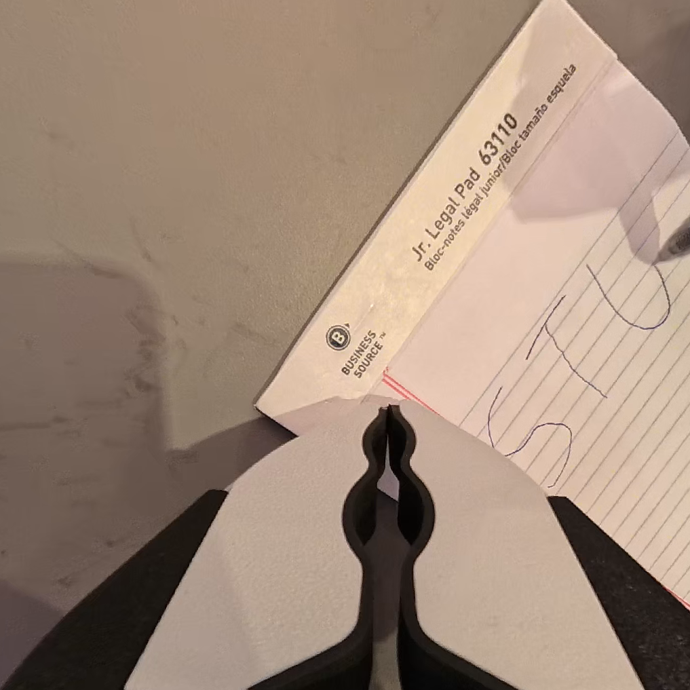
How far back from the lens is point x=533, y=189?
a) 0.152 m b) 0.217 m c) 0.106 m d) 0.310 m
a
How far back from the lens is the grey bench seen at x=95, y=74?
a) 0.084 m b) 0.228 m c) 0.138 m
c
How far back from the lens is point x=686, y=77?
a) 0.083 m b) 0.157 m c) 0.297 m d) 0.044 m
b
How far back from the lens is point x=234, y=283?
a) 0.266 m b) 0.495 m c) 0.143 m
c
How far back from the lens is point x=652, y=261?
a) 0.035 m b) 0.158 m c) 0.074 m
b
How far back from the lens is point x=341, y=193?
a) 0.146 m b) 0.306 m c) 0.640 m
a
